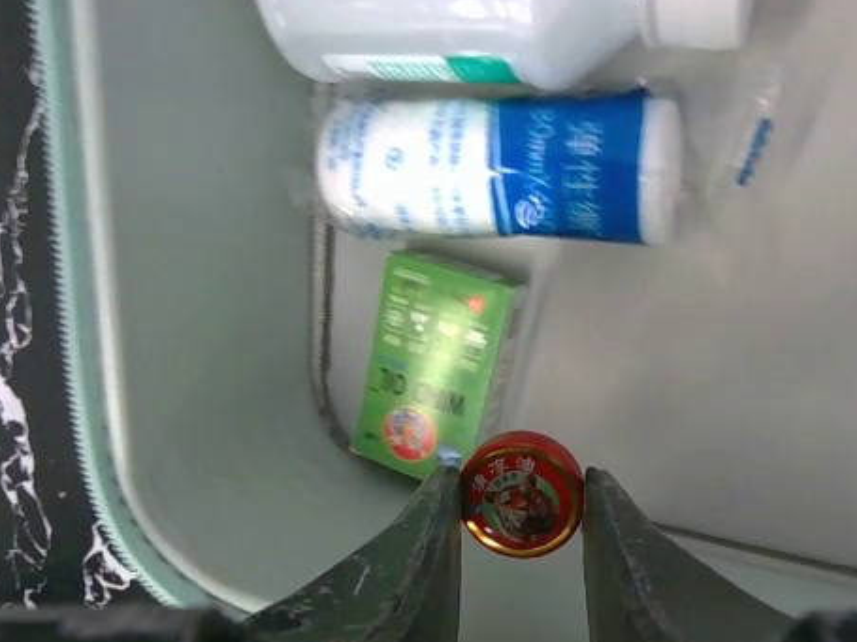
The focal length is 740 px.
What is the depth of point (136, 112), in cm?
14.2
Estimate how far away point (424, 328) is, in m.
0.189
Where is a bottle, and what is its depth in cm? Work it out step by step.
Position in the image: (532, 8)
Endpoints: (260, 11), (750, 11)
Size in pixels = 750 - 260 = 490 px
Real size ≈ 9.9 cm
Distance from the camera = focal length · real size / size in pixels = 740 · 9.9 / 490 = 15.0 cm
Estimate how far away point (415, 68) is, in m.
0.158
